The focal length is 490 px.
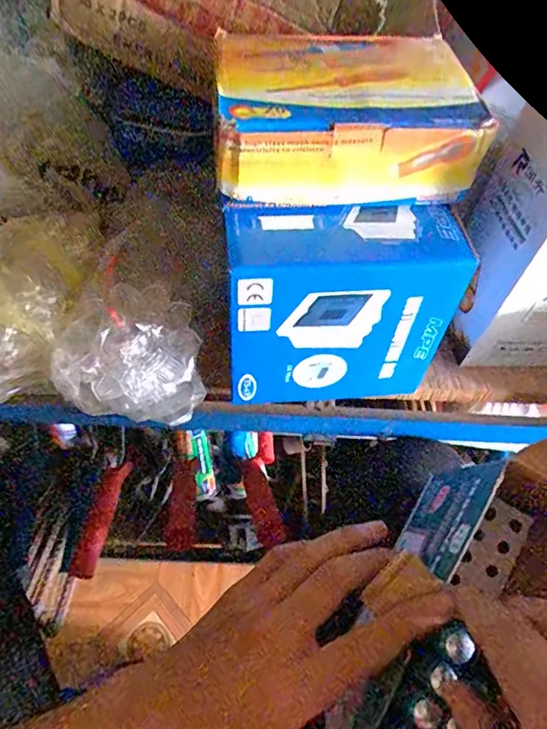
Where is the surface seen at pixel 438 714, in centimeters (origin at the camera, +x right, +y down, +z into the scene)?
(7.1, 15.1, 20.9)

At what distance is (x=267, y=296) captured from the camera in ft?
1.059

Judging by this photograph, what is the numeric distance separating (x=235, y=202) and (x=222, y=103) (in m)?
0.061

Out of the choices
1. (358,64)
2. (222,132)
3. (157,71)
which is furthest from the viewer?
(157,71)

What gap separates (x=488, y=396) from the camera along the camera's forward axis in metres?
0.449

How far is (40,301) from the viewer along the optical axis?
37.5 cm

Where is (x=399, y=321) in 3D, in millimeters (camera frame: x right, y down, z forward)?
(93, -32, 359)

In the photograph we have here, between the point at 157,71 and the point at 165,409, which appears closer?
the point at 165,409

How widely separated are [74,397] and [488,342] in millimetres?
351

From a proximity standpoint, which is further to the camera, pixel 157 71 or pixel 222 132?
pixel 157 71

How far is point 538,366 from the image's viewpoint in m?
0.467

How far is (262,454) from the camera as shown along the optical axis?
629 millimetres

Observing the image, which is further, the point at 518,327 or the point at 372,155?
the point at 518,327

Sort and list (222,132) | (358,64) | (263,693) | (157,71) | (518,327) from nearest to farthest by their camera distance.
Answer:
1. (263,693)
2. (222,132)
3. (358,64)
4. (518,327)
5. (157,71)

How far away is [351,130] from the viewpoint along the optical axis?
1.007 feet

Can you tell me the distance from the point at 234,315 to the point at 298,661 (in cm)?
20.6

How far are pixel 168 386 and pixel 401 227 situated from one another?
21.3 cm

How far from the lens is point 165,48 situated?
1.495 feet

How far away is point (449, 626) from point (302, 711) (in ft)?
0.265

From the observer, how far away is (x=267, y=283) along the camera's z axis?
1.033ft

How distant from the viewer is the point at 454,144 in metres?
0.324

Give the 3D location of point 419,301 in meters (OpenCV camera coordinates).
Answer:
(0.104, -0.045, 0.346)

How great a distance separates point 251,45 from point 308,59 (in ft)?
0.138
